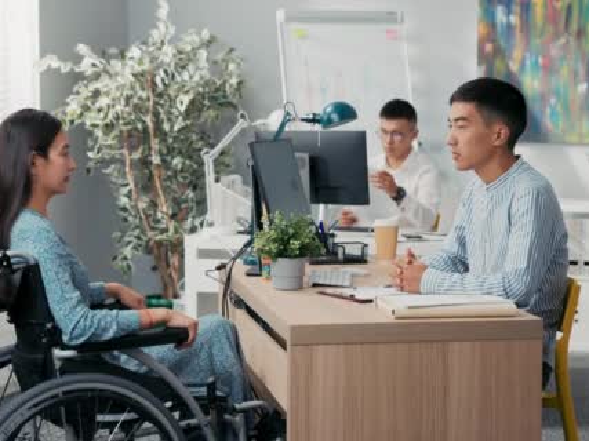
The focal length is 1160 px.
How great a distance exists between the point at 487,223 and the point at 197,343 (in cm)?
85

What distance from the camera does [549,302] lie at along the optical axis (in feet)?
9.58

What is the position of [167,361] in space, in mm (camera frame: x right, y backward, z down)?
(-306, -2788, 341)

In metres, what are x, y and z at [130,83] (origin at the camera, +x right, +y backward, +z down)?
(-0.81, -5.69, -0.68)

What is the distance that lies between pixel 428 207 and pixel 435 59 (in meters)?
1.36

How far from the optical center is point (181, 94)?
18.7 feet

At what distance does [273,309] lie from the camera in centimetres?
266

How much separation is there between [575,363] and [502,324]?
3.01 meters

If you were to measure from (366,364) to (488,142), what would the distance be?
85 cm

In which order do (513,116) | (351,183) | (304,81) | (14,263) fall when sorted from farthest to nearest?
(304,81)
(351,183)
(513,116)
(14,263)

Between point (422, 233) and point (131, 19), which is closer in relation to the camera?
point (422, 233)

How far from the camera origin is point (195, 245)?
446 centimetres

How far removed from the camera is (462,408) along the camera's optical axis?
8.37ft

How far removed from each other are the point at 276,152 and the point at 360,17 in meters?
2.63

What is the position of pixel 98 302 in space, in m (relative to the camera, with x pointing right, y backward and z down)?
(-0.51, -2.99, 0.21)

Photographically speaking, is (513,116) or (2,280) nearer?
(2,280)

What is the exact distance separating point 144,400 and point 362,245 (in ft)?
4.38

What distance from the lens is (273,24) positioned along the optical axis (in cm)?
637

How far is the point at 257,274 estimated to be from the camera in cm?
328

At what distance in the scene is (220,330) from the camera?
2.83 metres

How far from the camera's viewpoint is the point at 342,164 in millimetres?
3948

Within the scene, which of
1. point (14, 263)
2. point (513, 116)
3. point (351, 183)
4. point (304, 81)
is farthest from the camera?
point (304, 81)

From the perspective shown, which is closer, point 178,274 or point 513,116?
point 513,116
